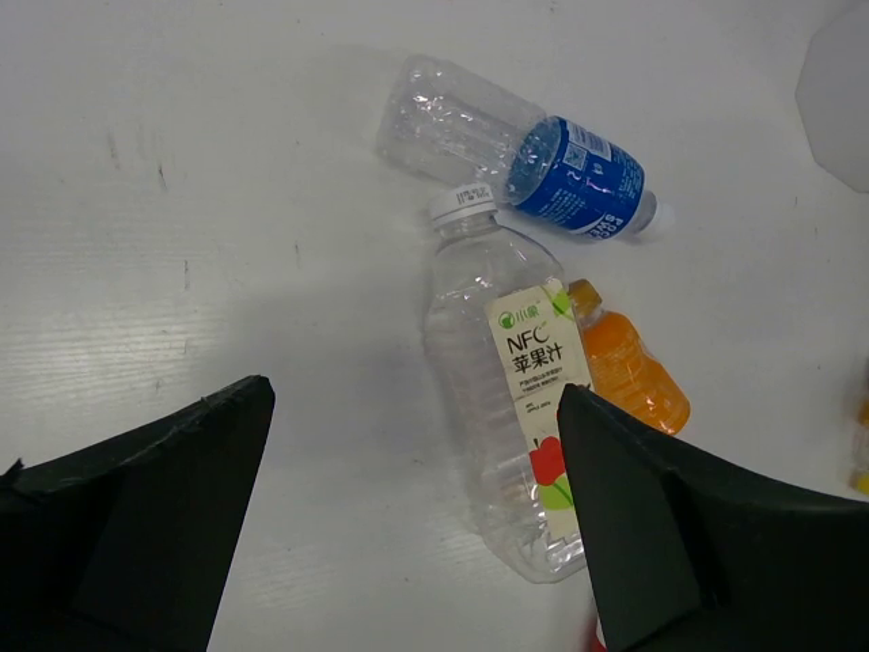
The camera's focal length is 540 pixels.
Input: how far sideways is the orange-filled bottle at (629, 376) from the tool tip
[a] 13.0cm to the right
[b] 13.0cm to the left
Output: a
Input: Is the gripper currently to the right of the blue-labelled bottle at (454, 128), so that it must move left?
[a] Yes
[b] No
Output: b
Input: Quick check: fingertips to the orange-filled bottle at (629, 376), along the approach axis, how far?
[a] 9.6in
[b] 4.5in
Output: b
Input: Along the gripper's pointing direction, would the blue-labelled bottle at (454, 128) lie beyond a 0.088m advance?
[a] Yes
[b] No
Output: a
